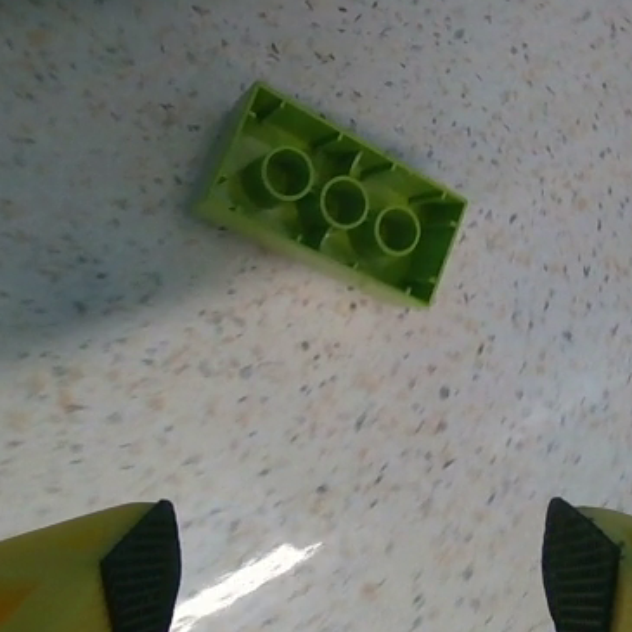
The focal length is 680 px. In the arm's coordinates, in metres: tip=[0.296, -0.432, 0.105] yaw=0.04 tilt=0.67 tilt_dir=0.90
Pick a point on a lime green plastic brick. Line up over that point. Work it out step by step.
Lime green plastic brick: at (296, 184)
Spot straight below the gripper: (203, 431)
Gap right in the image ≈ 0.018 m
Gap up in the image ≈ 0.061 m
Image right, in the arm's axes = (cos(yaw), sin(yaw)) = (cos(0.04), sin(0.04)) = (0.999, 0.040)
Image up, in the arm's axes = (-sin(yaw), cos(yaw)) = (-0.040, 0.999)
Move = gap right × image right + gap up × image up = 0.018 × (0.999, 0.040) + 0.061 × (-0.040, 0.999) = (0.016, 0.062) m
Goal = tip + move = (0.296, -0.432) + (0.016, 0.062) = (0.312, -0.370) m
Length of the move = √(0.016² + 0.062²) = 0.064 m
Already lined up (within 0.02 m)? 0.064 ≥ 0.02, so no
